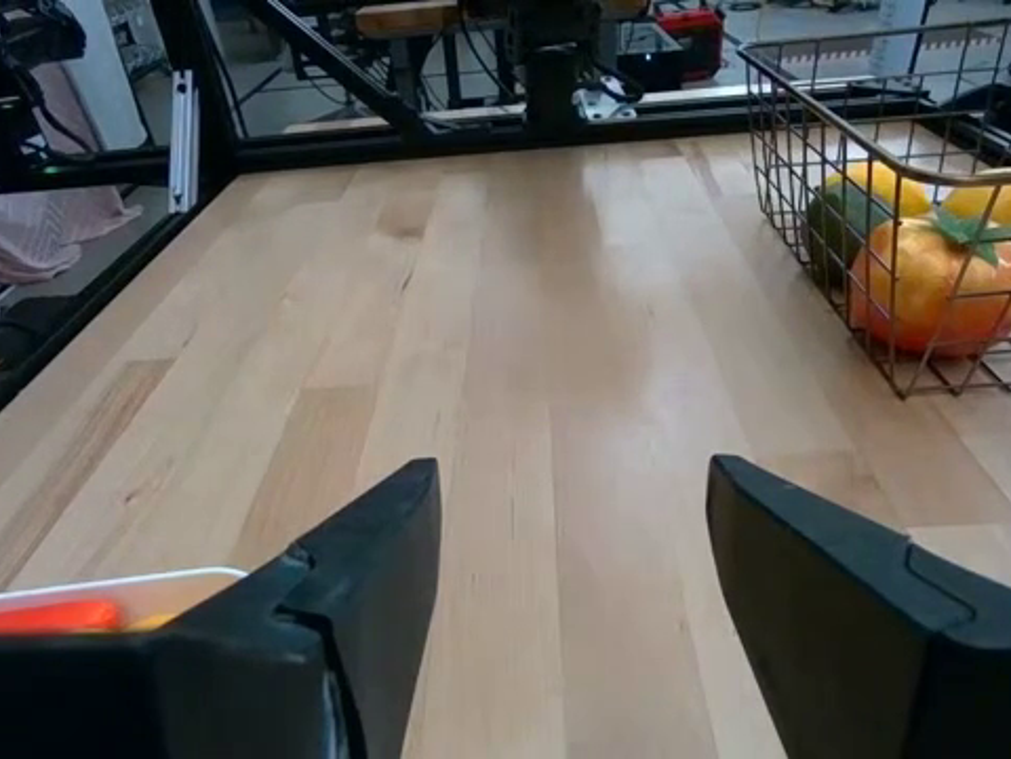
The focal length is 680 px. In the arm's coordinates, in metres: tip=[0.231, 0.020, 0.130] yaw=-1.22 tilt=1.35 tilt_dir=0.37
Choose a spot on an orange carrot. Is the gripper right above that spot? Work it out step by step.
Orange carrot: pixel (74, 614)
Spot straight below the gripper: below the picture
Offset right in the picture ≈ -0.125 m
Offset up in the picture ≈ 0.031 m
Picture right, in the arm's axes = (cos(yaw), sin(yaw)) = (cos(-1.22), sin(-1.22)) = (0.344, -0.939)
Picture up, in the arm's axes = (-sin(yaw), cos(yaw)) = (0.939, 0.344)
Move = offset right × picture right + offset up × picture up = -0.125 × (0.344, -0.939) + 0.031 × (0.939, 0.344) = (-0.014, 0.128) m
Goal = tip + move = (0.231, 0.020) + (-0.014, 0.128) = (0.217, 0.148) m
Length of the move = √((-0.014)² + 0.128²) = 0.129 m
Lined up (within 0.02 m)? 0.129 ≥ 0.02, so no
